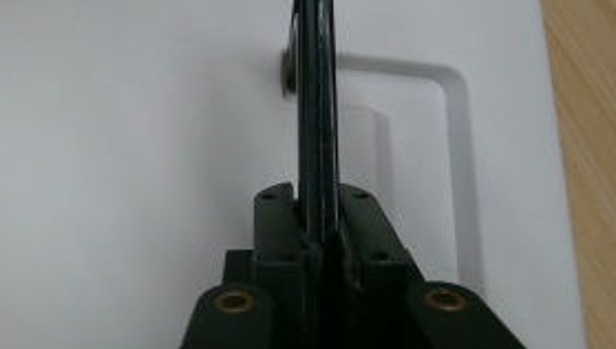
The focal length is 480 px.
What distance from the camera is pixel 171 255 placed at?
120 millimetres

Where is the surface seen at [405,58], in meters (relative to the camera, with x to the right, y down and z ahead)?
(0.030, -0.036, 0.155)

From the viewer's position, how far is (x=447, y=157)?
15.6 cm

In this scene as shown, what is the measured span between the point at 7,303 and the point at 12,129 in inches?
1.73

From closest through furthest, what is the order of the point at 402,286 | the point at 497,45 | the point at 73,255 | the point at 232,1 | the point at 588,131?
1. the point at 402,286
2. the point at 73,255
3. the point at 232,1
4. the point at 497,45
5. the point at 588,131

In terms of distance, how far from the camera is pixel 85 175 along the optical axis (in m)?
0.120

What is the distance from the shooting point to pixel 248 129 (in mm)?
135

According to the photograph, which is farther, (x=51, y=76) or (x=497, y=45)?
(x=497, y=45)

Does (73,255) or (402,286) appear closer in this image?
(402,286)

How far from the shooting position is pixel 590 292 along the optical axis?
183 mm

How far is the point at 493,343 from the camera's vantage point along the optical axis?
6.3cm

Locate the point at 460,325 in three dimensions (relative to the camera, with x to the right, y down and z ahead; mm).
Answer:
(21, 21, 66)

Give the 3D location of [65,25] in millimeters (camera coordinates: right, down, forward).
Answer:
(-67, -41, 128)

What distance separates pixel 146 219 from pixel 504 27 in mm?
132

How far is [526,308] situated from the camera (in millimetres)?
145

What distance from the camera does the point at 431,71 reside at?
158 millimetres

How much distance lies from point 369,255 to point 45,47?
4.15 inches

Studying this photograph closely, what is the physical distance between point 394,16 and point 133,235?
0.343ft

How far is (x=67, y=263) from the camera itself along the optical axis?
0.371 ft

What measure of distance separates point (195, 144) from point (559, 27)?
0.548 ft

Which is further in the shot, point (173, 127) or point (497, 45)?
point (497, 45)

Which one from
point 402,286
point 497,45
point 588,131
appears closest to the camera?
point 402,286
